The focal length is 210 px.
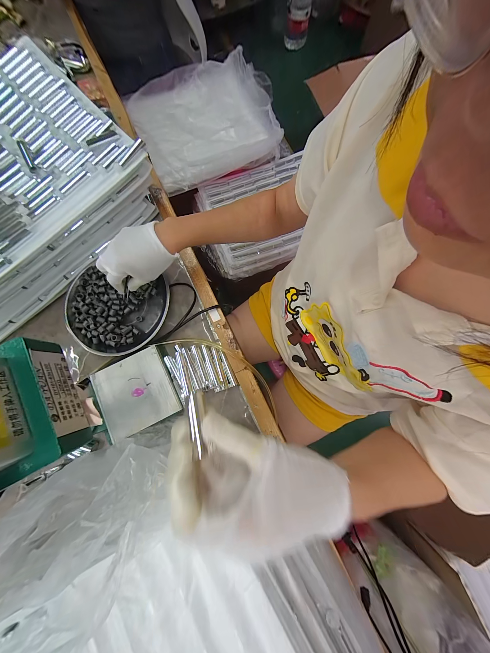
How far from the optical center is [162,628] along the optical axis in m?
0.194

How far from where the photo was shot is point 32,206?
342 millimetres

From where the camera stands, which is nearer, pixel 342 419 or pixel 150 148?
pixel 342 419

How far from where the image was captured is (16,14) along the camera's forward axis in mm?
616

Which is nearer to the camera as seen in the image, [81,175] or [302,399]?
[81,175]

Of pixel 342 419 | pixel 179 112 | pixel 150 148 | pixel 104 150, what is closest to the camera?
pixel 104 150

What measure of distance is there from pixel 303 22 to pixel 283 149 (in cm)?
150.1

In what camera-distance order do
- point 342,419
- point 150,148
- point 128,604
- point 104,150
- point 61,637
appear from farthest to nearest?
point 150,148
point 342,419
point 104,150
point 128,604
point 61,637

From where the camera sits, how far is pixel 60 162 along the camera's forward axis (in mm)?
349

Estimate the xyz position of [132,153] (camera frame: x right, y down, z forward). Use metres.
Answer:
(-0.187, -0.287, 0.350)

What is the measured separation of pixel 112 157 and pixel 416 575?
1169 millimetres

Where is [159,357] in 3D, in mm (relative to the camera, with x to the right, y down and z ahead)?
(-148, 55, 367)

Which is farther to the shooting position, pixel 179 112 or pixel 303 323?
pixel 179 112

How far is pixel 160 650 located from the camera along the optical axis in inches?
7.52

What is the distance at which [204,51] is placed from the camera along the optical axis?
91.0cm

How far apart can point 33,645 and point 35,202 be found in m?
0.515

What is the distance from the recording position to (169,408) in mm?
349

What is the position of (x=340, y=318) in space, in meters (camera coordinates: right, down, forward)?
(0.125, -0.010, 0.278)

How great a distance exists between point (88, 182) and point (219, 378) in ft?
1.322

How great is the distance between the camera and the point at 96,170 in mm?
357

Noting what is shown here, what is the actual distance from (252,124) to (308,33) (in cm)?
157.5

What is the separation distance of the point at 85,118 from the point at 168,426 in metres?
0.556

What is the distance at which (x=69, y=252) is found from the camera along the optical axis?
15.96 inches
